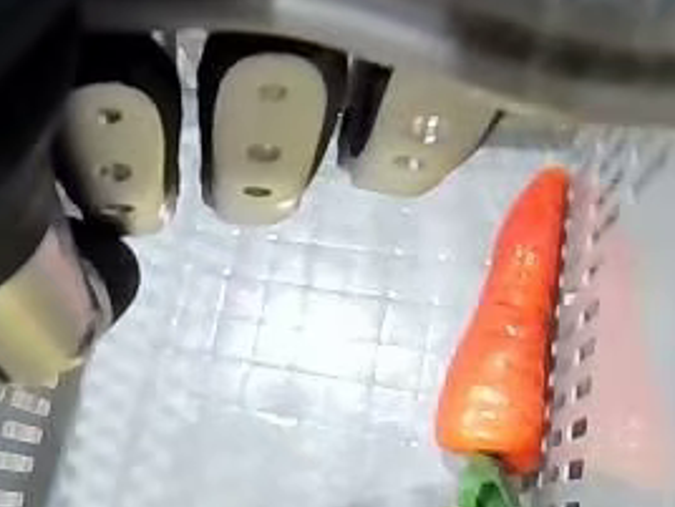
> If you measured straight from point (311, 409) to point (331, 351) with a ruler, what would you get?
around 1.1 in
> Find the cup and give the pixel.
not in frame
